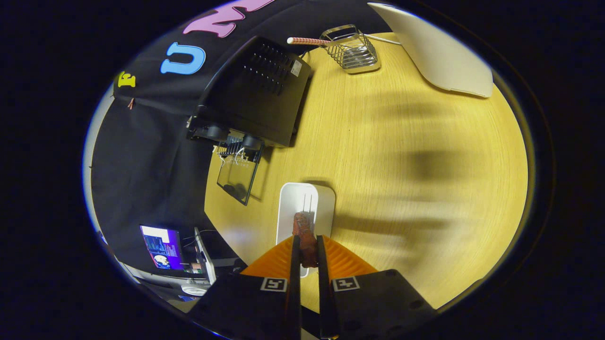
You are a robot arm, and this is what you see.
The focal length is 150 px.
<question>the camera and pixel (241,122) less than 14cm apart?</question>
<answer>No</answer>
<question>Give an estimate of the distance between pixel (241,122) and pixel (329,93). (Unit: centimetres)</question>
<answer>18.1cm</answer>
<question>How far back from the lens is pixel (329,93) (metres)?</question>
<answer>0.264m</answer>
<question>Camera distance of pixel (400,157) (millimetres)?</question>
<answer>174mm</answer>
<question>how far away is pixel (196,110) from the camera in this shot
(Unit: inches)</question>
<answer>6.4in</answer>
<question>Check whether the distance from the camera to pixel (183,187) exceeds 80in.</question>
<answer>No</answer>
